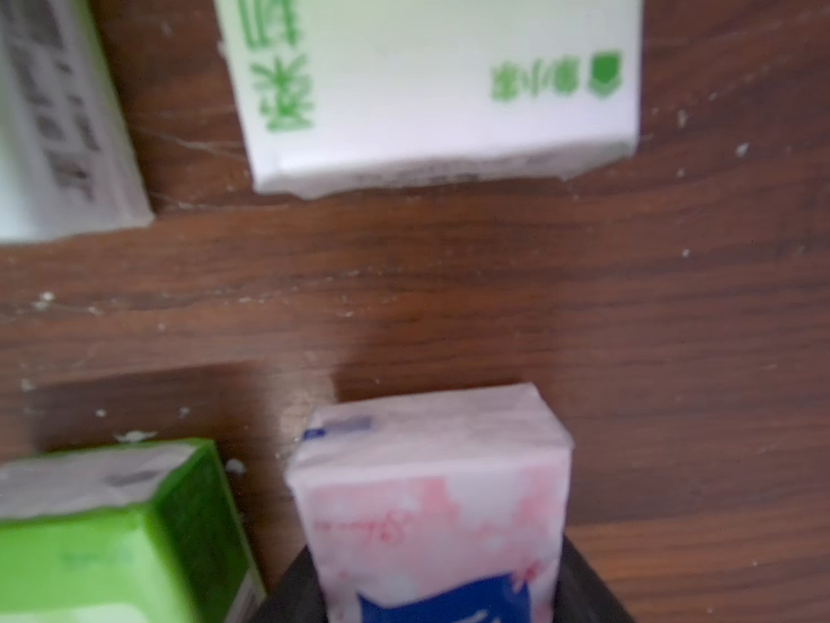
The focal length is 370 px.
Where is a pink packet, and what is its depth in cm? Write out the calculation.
Pixel: (429, 480)
Endpoints: (302, 524), (564, 524)
Size in the image = 564 - 302 = 262 px
Real size: about 4.8 cm
Depth = focal length * real size / size in the image = 370 * 4.8 / 262 = 6.8 cm
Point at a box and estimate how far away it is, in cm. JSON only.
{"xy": [82, 559], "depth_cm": 6.8}
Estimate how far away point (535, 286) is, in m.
0.08
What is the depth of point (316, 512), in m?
0.07
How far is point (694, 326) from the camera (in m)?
0.08
